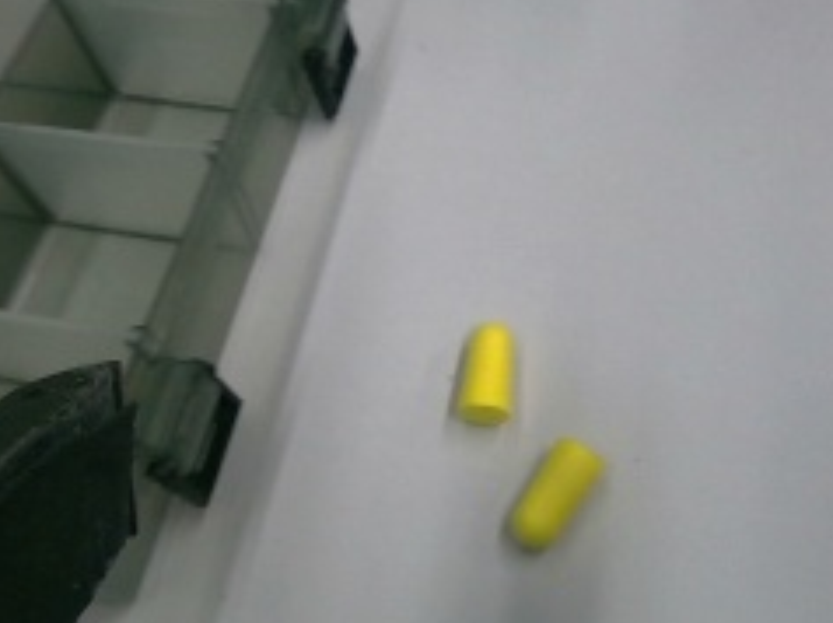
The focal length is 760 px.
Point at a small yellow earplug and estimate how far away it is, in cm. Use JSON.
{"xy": [568, 470], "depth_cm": 16.9}
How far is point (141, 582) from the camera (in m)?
0.174
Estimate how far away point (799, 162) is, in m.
0.215
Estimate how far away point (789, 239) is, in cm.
20.4
